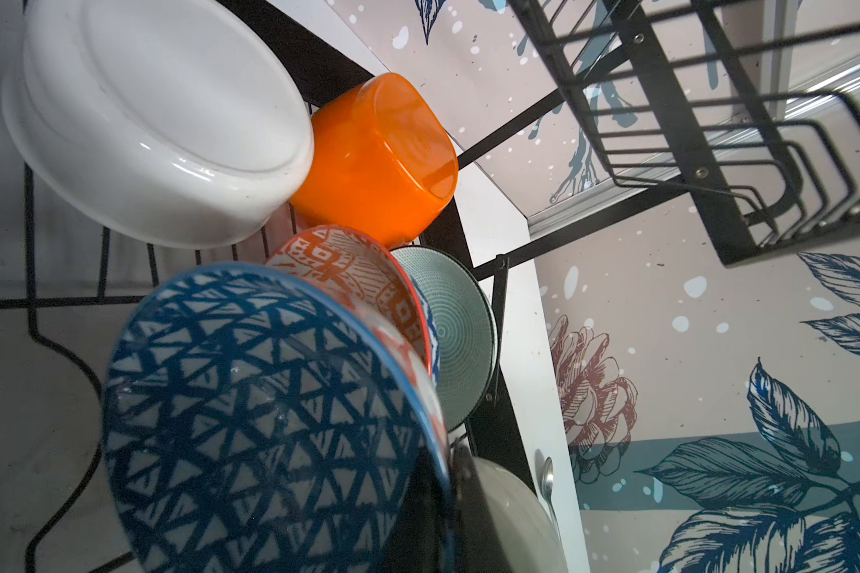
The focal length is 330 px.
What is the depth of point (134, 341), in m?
0.101
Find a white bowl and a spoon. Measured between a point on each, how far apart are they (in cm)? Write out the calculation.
White bowl: at (155, 111), depth: about 12.3 cm
Spoon: at (546, 481), depth: about 40.7 cm
Gap across the image: about 37.6 cm
Depth gap = 40.7 - 12.3 = 28.4 cm
Straight-line distance = sqrt(gap across the image^2 + depth gap^2) = sqrt(37.6^2 + 28.4^2) = 47.1 cm
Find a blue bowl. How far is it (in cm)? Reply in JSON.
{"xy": [266, 421], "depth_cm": 13.5}
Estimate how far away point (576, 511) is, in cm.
46.2
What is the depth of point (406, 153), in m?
0.206
